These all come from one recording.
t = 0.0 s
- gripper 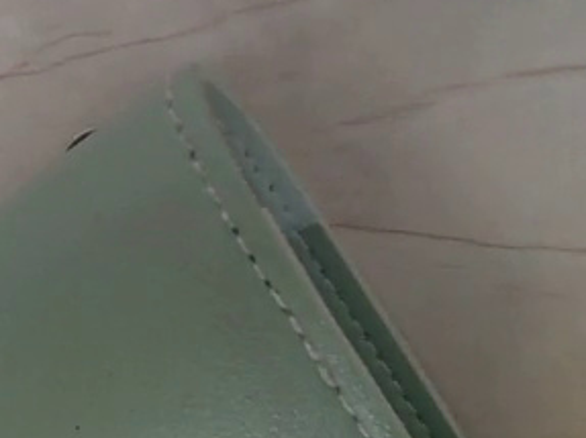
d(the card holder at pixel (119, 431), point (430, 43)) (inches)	2.1
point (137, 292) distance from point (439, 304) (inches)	1.5
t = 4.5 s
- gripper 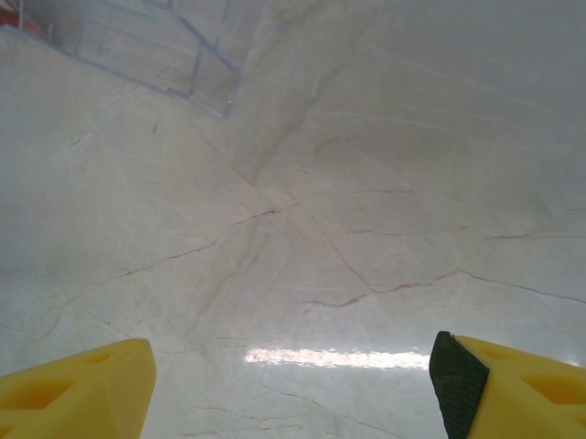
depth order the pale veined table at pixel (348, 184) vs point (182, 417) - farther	point (182, 417)
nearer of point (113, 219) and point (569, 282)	point (569, 282)
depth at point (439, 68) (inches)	5.3
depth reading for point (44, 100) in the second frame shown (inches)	8.1
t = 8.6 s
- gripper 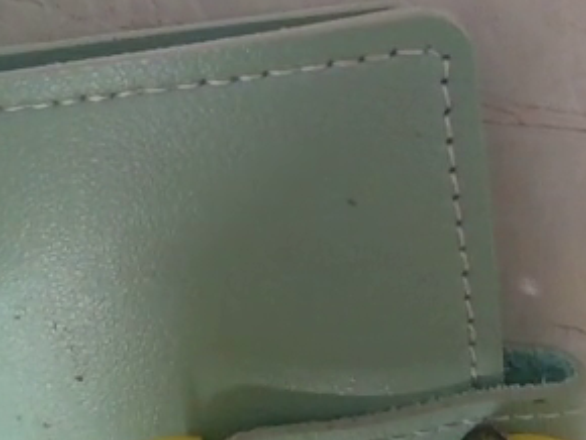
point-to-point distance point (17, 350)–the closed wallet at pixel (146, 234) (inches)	0.9
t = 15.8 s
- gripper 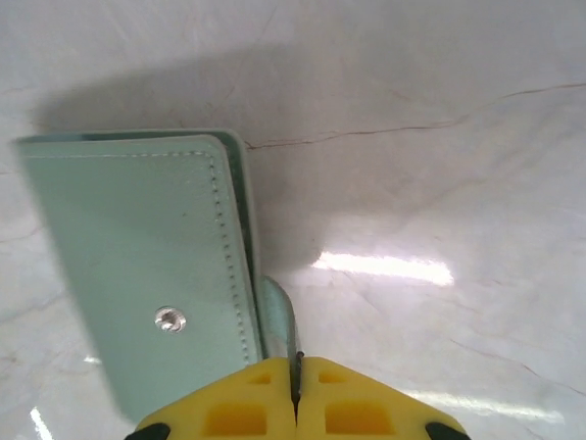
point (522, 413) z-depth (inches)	5.9
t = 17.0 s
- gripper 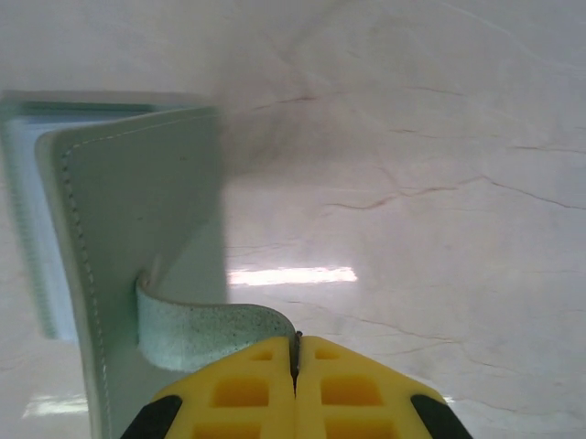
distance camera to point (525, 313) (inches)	7.1
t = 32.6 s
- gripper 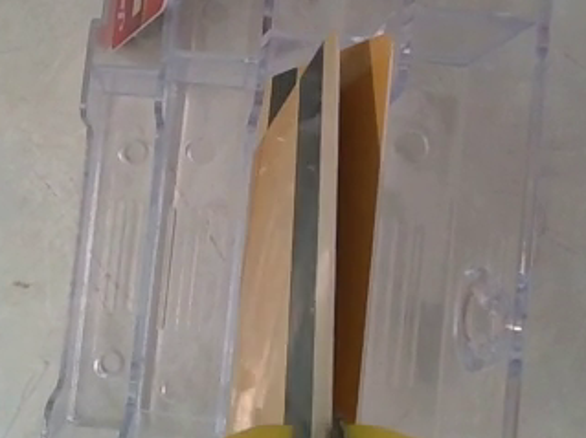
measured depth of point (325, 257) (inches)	3.5
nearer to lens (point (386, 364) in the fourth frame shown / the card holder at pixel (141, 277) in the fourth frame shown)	card holder at pixel (141, 277) in the fourth frame shown
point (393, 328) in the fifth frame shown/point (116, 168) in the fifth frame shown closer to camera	point (116, 168) in the fifth frame shown
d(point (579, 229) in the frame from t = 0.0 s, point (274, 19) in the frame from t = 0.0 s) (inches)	1.6
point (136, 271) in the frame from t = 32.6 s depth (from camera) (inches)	8.3
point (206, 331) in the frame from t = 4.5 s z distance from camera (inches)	7.5
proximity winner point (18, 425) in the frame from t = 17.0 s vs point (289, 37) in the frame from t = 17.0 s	point (289, 37) in the frame from t = 17.0 s
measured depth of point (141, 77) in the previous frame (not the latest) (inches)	5.3
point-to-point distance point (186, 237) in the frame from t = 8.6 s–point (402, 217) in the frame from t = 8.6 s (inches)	0.9
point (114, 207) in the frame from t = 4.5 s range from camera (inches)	7.9
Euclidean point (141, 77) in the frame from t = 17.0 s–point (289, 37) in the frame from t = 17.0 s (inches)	2.3
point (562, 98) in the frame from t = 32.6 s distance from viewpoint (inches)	8.1
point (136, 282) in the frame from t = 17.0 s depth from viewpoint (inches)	3.8
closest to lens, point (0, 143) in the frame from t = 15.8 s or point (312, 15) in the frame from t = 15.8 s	point (312, 15) in the frame from t = 15.8 s
